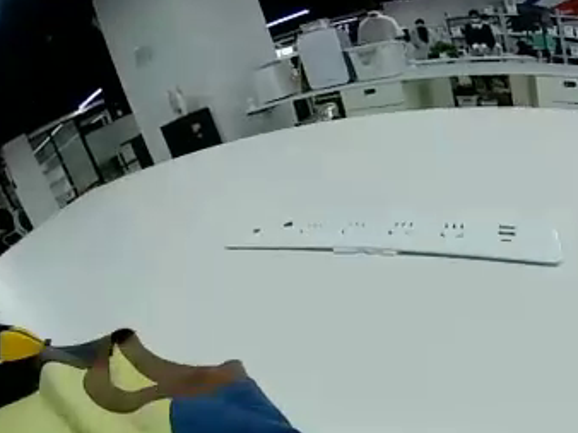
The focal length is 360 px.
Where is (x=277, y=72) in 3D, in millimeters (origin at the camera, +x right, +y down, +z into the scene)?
(-77, -975, 2297)

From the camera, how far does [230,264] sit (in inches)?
12.60

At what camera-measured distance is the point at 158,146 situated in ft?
9.557

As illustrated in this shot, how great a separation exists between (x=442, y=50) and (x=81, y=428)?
4.990 meters

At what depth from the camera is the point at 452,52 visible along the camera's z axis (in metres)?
3.996

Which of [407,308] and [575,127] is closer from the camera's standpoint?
[407,308]

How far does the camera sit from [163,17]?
2.389 metres

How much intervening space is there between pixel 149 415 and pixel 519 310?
208 millimetres

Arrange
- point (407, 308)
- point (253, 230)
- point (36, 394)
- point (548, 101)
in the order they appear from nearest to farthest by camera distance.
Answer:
point (407, 308) < point (36, 394) < point (253, 230) < point (548, 101)

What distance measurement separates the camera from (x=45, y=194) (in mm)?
4716

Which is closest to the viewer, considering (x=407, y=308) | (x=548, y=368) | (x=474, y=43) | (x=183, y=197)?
(x=548, y=368)

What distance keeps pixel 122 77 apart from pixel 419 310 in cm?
333.5

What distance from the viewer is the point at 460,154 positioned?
1.373ft

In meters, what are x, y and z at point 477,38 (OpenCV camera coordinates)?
(2.441, -2.574, 4.008)

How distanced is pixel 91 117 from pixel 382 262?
19.611ft

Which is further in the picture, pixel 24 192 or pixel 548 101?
pixel 24 192

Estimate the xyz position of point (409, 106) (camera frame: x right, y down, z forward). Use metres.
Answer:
(0.685, -0.670, 1.982)

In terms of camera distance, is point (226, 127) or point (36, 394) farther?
point (226, 127)

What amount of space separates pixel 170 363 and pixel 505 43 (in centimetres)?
563.7

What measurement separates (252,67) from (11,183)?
4.169 m

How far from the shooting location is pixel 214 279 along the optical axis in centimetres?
30.3

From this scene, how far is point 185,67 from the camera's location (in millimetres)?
2496

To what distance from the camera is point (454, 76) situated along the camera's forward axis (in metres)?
1.848
